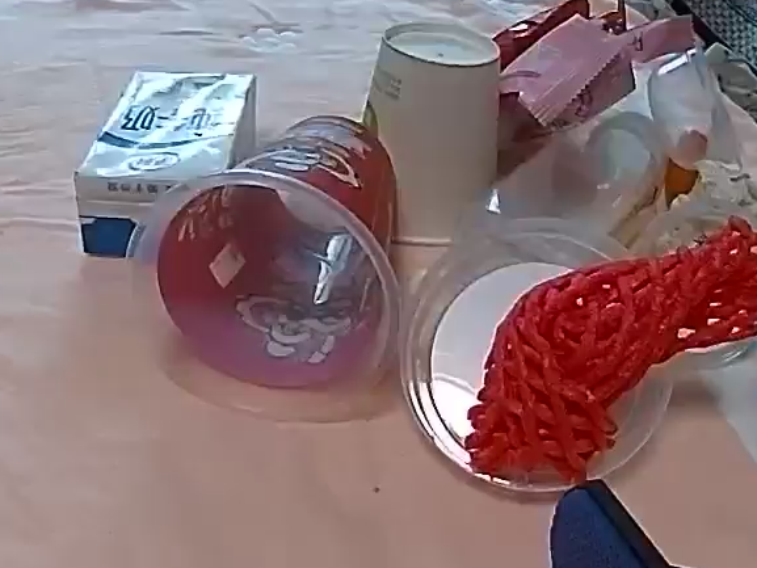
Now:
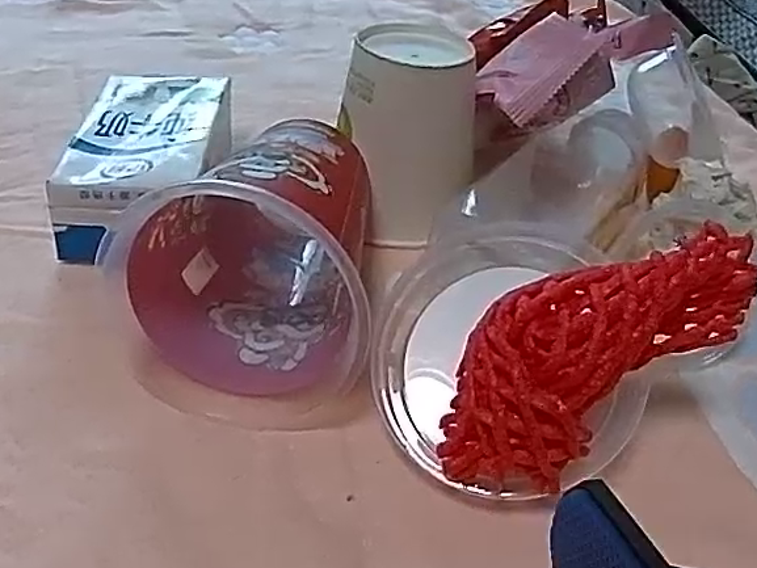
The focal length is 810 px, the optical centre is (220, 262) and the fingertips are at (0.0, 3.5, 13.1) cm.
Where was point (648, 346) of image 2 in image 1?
[674, 340]
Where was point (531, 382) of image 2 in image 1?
[561, 373]
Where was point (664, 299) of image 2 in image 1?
[690, 293]
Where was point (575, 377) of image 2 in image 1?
[603, 368]
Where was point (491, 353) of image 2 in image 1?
[521, 344]
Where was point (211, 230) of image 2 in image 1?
[238, 224]
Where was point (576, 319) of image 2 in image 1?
[604, 311]
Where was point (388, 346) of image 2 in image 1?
[416, 340]
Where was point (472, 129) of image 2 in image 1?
[497, 128]
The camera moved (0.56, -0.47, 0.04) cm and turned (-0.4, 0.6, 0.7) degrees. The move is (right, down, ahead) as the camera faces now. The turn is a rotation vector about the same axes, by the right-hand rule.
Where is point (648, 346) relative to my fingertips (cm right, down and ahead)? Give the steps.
Same point in image 1: (674, 340)
Lens distortion: significant, but it mostly cancels in the depth
With the camera's turn undone = (674, 340) rotated by (0.4, -0.6, -0.7) degrees = (664, 328)
Shift in y = 328 - 346 = -18 px
Pixels from centre = 328 - 262 = 66 px
Depth = (focal length * move down - pixels from centre * move ahead) / shift = (810 * (-0.47) - 66 * 0.04) / (-18) = (-380.7 - 2.64) / (-18) = -383.34 / (-18) = 21.3 cm
Right of the camera: about 12.6 cm
Down from the camera: about 2.5 cm
Offset = (right, down, depth) - fingertips = (12.6, 2.5, 21.3) - (0.0, 3.5, 13.1) = (12.6, -1.0, 8.2) cm
Between the fingers? no
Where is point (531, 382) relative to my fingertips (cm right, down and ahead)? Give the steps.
Same point in image 1: (561, 373)
Lens distortion: significant, but it mostly cancels in the depth
With the camera's turn undone = (561, 373) rotated by (0.4, -0.6, -0.7) degrees = (552, 363)
Shift in x = 552 - 531 = 21 px
Pixels from centre = 552 - 220 = 332 px
Depth = (focal length * move right - pixels from centre * move ahead) / shift = (810 * 0.56 - 332 * 0.04) / 21 = (453.6 - 13.28) / 21 = 440.32 / 21 = 21.0 cm
Right of the camera: about 8.6 cm
Down from the camera: about 3.3 cm
Offset = (right, down, depth) - fingertips = (8.6, 3.3, 21.0) - (0.0, 3.5, 13.1) = (8.6, -0.2, 7.9) cm
Between the fingers? no
